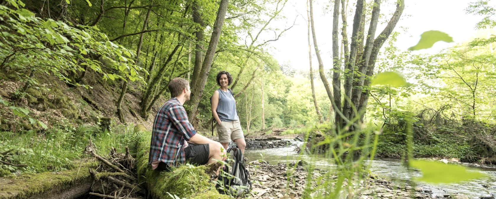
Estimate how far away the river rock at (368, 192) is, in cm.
342.0
